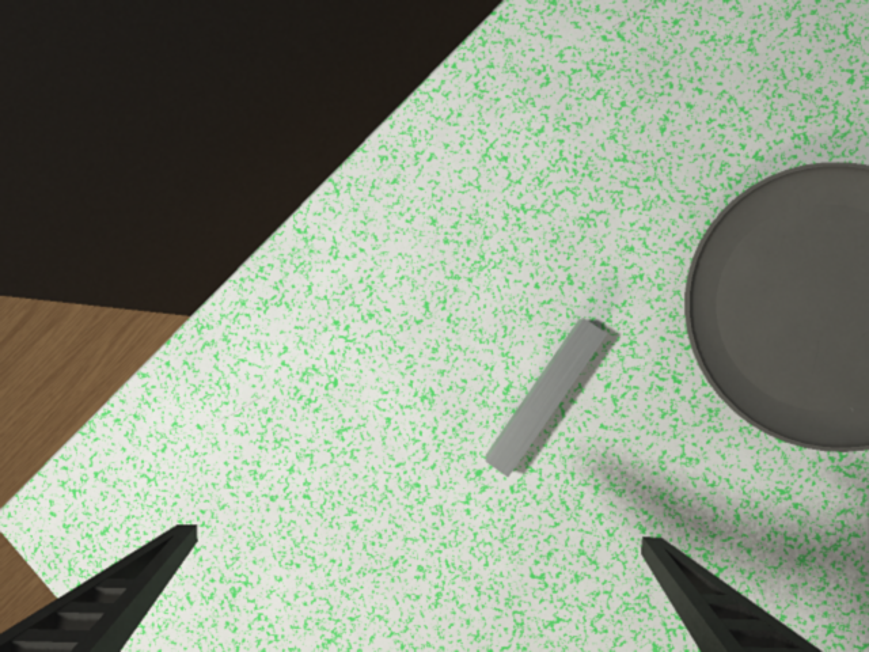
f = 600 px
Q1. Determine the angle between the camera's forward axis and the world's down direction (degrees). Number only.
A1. 6

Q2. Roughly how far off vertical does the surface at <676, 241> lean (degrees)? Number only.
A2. 90

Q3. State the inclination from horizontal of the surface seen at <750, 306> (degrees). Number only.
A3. 0

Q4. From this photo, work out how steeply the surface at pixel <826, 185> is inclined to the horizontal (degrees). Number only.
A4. 20

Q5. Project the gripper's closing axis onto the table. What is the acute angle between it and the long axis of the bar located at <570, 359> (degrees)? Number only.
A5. 57

